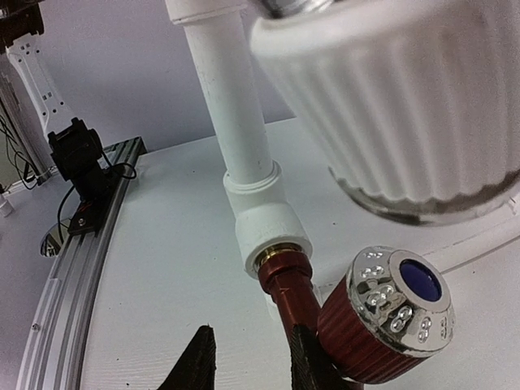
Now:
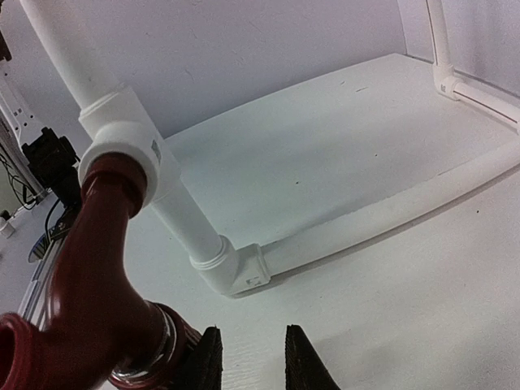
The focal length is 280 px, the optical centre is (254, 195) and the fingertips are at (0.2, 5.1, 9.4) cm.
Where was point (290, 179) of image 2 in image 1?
[328, 219]
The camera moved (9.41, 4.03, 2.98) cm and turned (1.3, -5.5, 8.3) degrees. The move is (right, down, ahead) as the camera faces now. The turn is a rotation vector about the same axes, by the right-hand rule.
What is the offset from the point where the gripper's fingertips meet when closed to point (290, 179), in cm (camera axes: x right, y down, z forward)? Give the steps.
Same point in image 1: (328, 219)
Lens distortion: small
Corrected for the turn = (328, 219) rotated by (-1.3, 5.5, -8.3) degrees = (361, 213)
Disparity in x = 361 - 290 = 71 px
Pixels from centre = 361 - 254 = 107 px
Depth = (focal length * move right - pixels from centre * move ahead) / disparity = (280 * 9.41 - 107 * 2.98) / 71 = (2634.8 - 318.86) / 71 = 2315.94 / 71 = 32.6 cm
Right of the camera = (x - centre x) * depth / focal length = (290 - 254) * 32.6 / 280 = 4.2 cm
Down from the camera = (y - centre y) * depth / focal length = (179 - 195) * 32.6 / 280 = -1.9 cm
From the fingertips = (right, down, depth) - fingertips = (4.2, -1.9, 32.6) - (0.2, 5.1, 9.4) = (4.0, -7.0, 23.2) cm
Is that point where the fingertips would close? no
